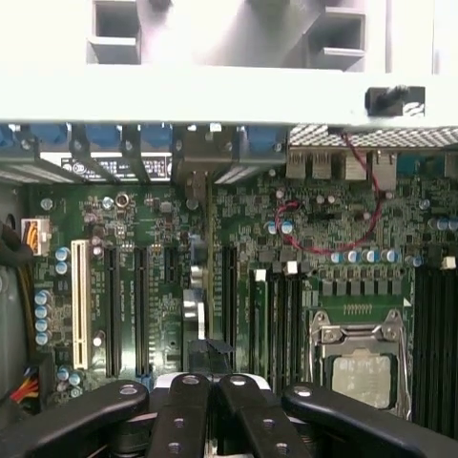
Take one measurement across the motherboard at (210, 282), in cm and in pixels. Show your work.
Real span ~ 27.7 cm
Edge pixels: (34, 281), (417, 284)
Apparent span = sqrt((417 - 34)**2 + (284 - 281)**2) = 383 px
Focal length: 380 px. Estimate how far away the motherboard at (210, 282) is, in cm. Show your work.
Distance = focal length * real span / apparent span = 380 * 27.7 / 383 = 27.5 cm
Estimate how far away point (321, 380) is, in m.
0.269
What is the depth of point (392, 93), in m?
0.111
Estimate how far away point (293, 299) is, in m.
0.266
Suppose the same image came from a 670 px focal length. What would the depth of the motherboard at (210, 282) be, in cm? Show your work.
Distance = focal length * real span / apparent span = 670 * 27.7 / 383 = 48.5 cm
